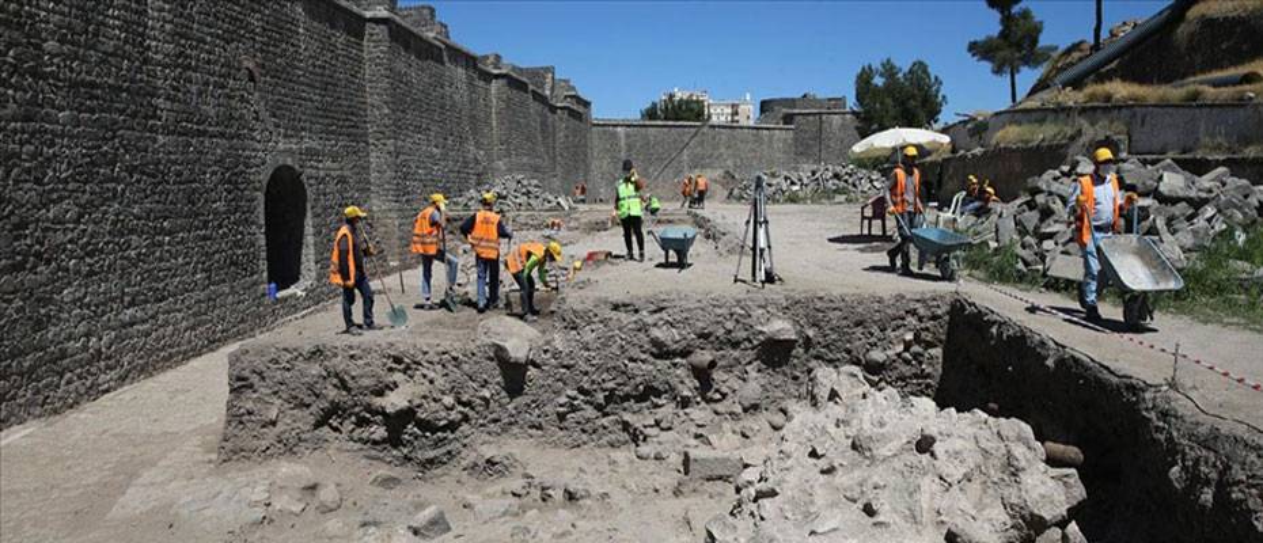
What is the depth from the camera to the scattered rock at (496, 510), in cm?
706.2
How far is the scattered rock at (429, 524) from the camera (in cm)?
662.3
